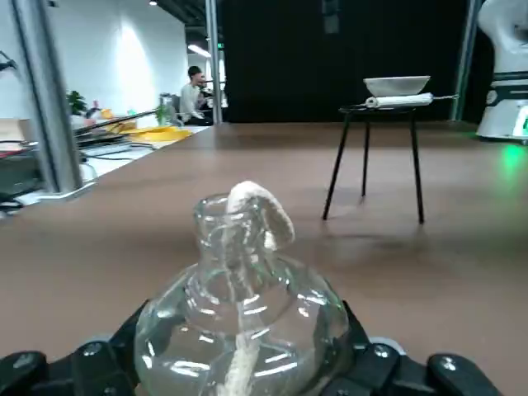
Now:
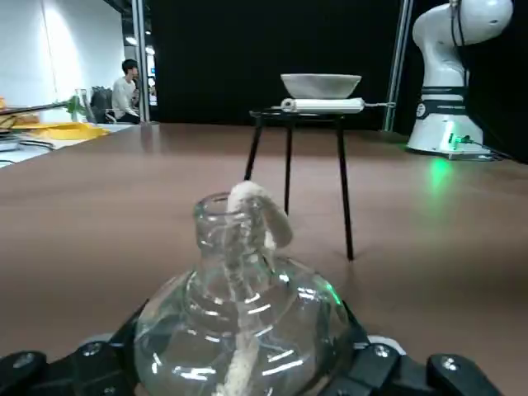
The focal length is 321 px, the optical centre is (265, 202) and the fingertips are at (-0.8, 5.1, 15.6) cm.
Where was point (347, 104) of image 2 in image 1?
[419, 98]
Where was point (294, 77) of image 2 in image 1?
[375, 81]
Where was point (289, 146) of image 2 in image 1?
[367, 138]
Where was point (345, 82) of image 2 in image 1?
[417, 81]
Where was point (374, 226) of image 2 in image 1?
[443, 209]
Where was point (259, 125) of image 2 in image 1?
[346, 121]
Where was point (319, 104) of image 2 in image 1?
[396, 100]
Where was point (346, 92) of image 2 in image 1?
[417, 89]
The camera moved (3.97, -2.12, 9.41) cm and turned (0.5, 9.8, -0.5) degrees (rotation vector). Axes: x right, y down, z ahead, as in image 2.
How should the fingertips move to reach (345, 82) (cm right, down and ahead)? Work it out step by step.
In image 1: (417, 81)
Lens distortion: small, but there's too little parallax to triangulate reliably
Estimated depth ≈ 24.8 cm
Right of the camera = (x - centre x) × depth / focal length = (345 - 265) × 24.8 / 321 = 6.2 cm
Down from the camera = (y - centre y) × depth / focal length = (82 - 202) × 24.8 / 321 = -9.3 cm
From the fingertips = (right, down, depth) - fingertips = (6.2, -9.3, 24.8) - (-0.8, 5.1, 15.6) = (7.0, -14.4, 9.2) cm
If I closed now, would that point be between the fingertips? no
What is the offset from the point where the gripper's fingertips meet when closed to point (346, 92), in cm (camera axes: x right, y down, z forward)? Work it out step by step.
In image 1: (417, 89)
Lens distortion: small, but there's too little parallax to triangulate reliably
Estimated depth ≈ 25.6 cm
Right of the camera = (x - centre x) × depth / focal length = (346 - 265) × 25.6 / 321 = 6.5 cm
Down from the camera = (y - centre y) × depth / focal length = (92 - 202) × 25.6 / 321 = -8.8 cm
From the fingertips = (right, down, depth) - fingertips = (6.5, -8.8, 25.6) - (-0.8, 5.1, 15.6) = (7.3, -13.9, 10.0) cm
If I closed now, would that point be between the fingertips? no
